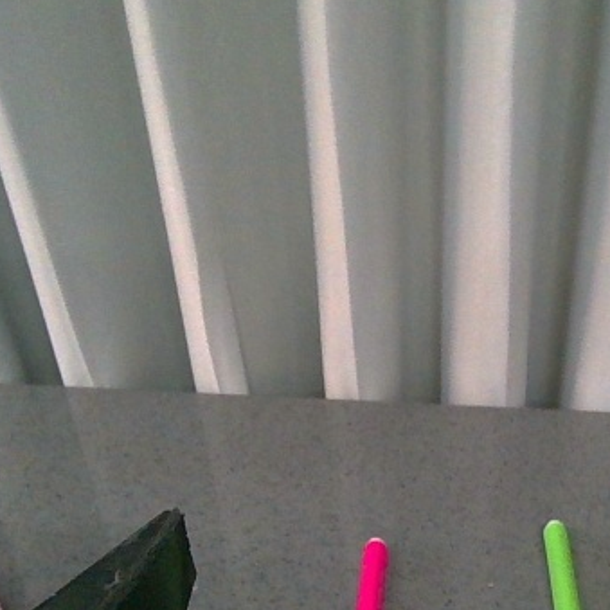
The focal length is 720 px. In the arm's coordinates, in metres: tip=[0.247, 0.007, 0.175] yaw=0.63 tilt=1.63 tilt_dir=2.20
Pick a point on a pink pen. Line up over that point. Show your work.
Pink pen: pixel (375, 555)
Where the gripper would land: below the picture
Error right in the picture ~ -0.041 m
Error up in the picture ~ 0.275 m
Picture right, in the arm's axes = (cos(yaw), sin(yaw)) = (cos(0.63), sin(0.63)) = (0.808, 0.589)
Picture up, in the arm's axes = (-sin(yaw), cos(yaw)) = (-0.589, 0.808)
Move = error right * picture right + error up * picture up = -0.041 * (0.808, 0.589) + 0.275 * (-0.589, 0.808) = (-0.195, 0.198) m
Target = tip + move = (0.247, 0.007) + (-0.195, 0.198) = (0.052, 0.205) m
Distance to move = sqrt((-0.195)**2 + 0.198**2) = 0.278 m
Lined up before moving (within 0.02 m)? 0.278 >= 0.02, so no
